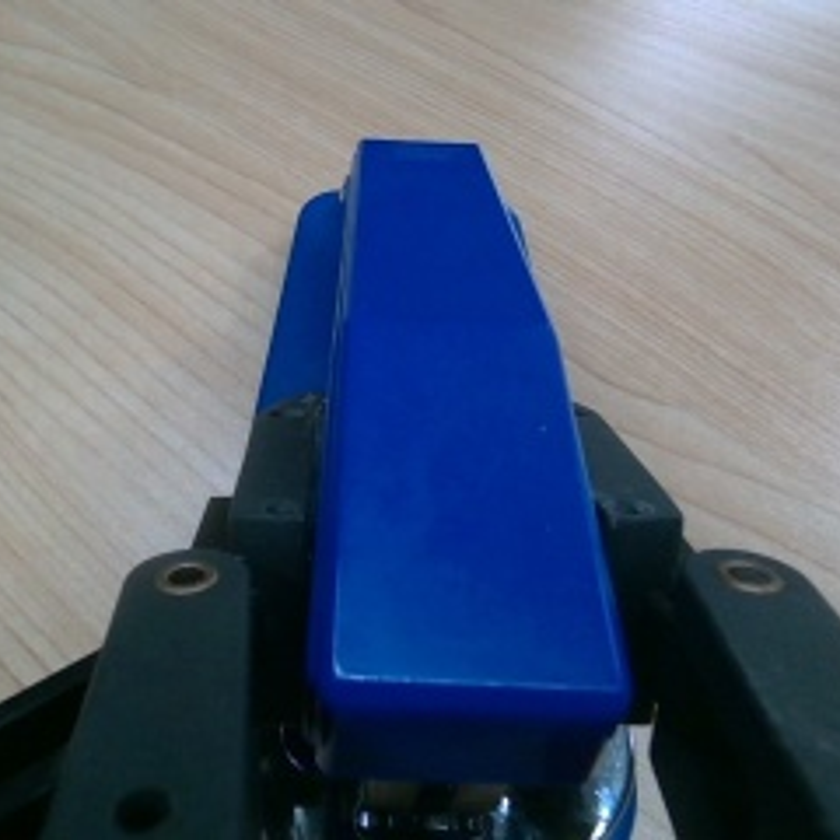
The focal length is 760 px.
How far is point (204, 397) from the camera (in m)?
0.146
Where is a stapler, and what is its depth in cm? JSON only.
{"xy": [435, 316], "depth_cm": 9.2}
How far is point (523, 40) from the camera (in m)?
0.233
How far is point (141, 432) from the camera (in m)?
0.141
